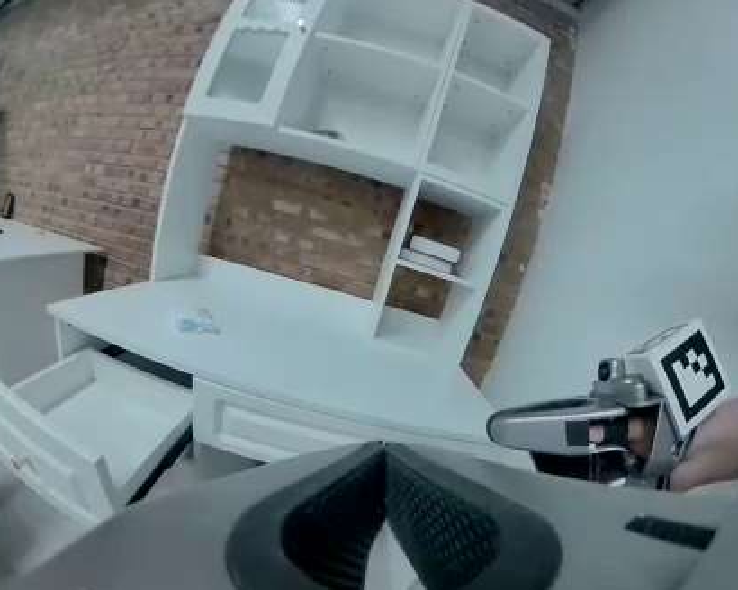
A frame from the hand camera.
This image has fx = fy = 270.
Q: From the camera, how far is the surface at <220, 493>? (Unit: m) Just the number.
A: 0.057
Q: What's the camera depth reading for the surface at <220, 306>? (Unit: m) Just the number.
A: 0.712
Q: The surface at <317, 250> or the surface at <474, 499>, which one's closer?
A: surface at <474, 499>
